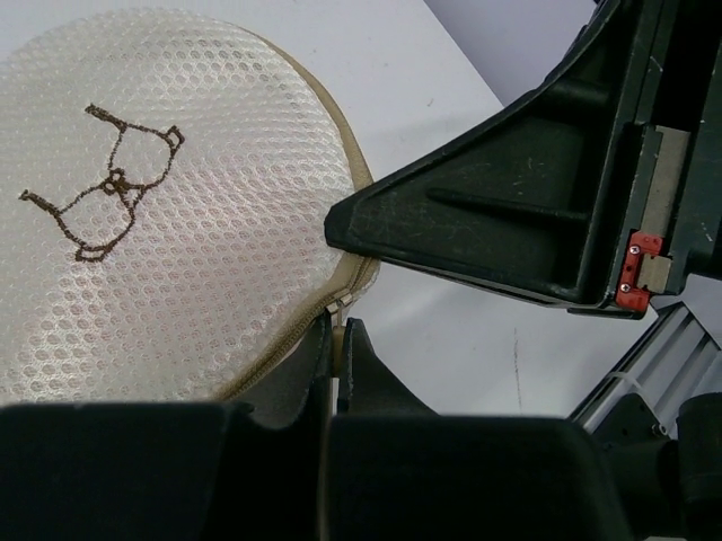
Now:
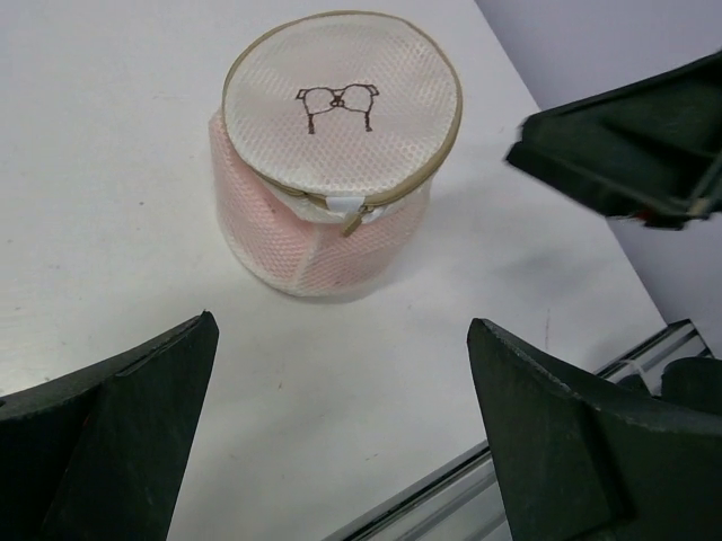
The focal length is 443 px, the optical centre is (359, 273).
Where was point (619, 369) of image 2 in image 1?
[611, 388]
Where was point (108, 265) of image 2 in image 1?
out of view
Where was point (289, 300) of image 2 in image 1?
hidden
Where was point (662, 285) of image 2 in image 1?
hidden
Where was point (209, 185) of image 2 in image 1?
out of view
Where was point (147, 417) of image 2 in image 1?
on the gripper
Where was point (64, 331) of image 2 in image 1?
out of view
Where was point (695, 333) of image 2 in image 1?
[691, 317]
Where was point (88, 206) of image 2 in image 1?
out of view
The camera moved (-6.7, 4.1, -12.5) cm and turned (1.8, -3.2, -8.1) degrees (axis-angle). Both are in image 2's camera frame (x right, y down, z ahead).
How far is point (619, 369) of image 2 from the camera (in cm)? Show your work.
Match in image 1: (611, 388)
Lens distortion: small
Corrected for the turn = (611, 388) rotated by (-1.8, 3.2, 8.1) degrees = (627, 445)
Shift in y = 445 − 369 = 76 px
Pixels from centre = 445 − 273 = 172 px
Depth = (focal length × move down − pixels from centre × move ahead) / shift = (443 × 4.1 − 172 × (-12.5)) / 76 = (1816.3 − (-2150)) / 76 = 3966.3 / 76 = 52.2 cm
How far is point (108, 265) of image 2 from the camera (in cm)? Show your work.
Match in image 1: out of view, so can't triangulate
Depth ≈ 31.9 cm
